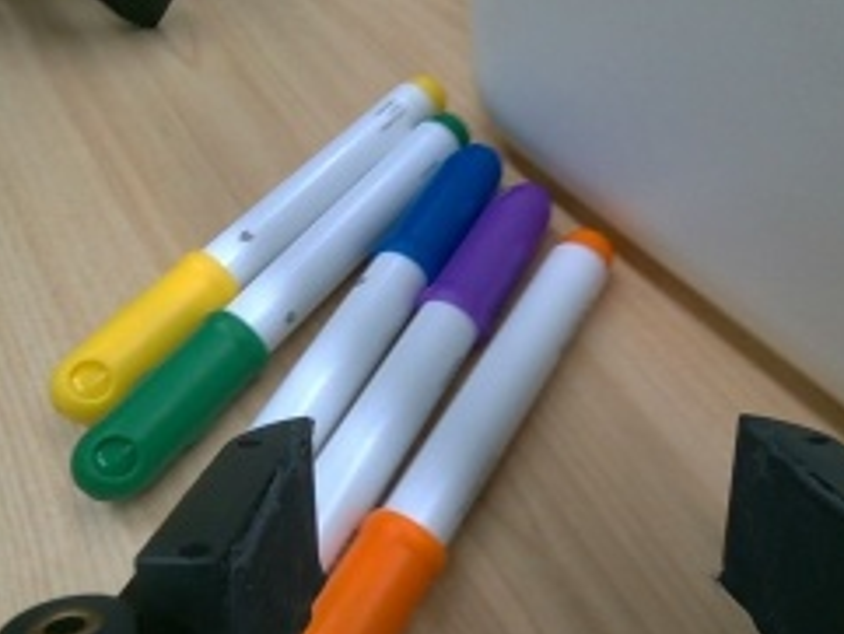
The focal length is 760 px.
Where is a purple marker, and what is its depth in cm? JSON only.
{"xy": [362, 453], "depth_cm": 15.1}
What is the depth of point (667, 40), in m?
0.143
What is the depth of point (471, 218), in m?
0.188
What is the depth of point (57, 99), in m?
0.235
